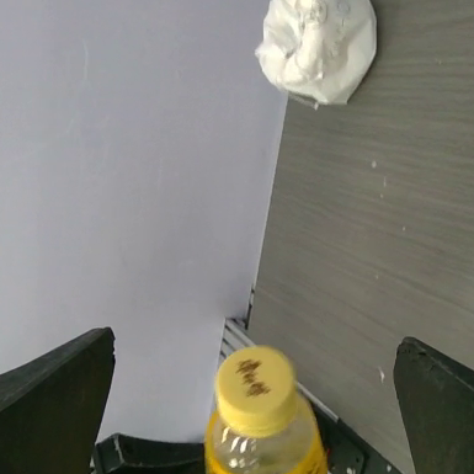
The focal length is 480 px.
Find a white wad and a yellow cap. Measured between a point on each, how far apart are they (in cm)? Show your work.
White wad: at (317, 51), depth ≈ 57.0 cm
Yellow cap: at (256, 378), depth ≈ 17.8 cm
Difference across the image ≈ 32.0 cm
Depth difference = 57.0 − 17.8 = 39.2 cm
Straight-line distance = √(difference across the image² + depth difference²) = √(32.0² + 39.2²) = 50.6 cm
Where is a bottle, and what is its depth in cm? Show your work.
Location: (265, 458)
Opposite edges: (206, 460), (322, 444)
Apparent size = √((322 − 206)² + (460 − 444)²) = 117 px
True size ≈ 5.3 cm
Distance from the camera = focal length × true size ÷ apparent size = 480 × 5.3 ÷ 117 = 21.7 cm
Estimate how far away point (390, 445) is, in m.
0.610
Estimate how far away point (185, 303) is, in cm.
89.7
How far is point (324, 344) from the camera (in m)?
0.712
